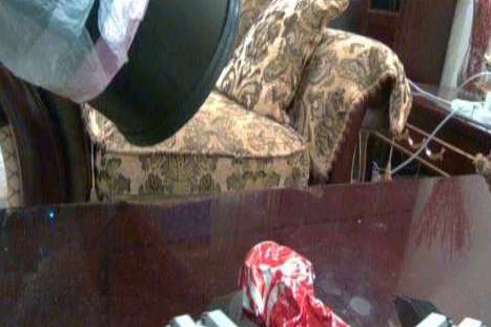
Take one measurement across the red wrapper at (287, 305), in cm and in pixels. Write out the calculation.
True size ≈ 4.5 cm
Edge pixels: (259, 324), (315, 287)
Size in pixels = √((315 - 259)² + (324 - 287)²) = 67 px
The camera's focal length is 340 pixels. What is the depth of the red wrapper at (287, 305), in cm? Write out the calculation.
Depth = focal length × true size / size in pixels = 340 × 4.5 / 67 = 22.8 cm
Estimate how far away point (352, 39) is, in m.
1.047
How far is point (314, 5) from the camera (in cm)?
104.8
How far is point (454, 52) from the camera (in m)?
2.249
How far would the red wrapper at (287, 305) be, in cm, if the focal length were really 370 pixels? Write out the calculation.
Depth = focal length × true size / size in pixels = 370 × 4.5 / 67 = 24.9 cm
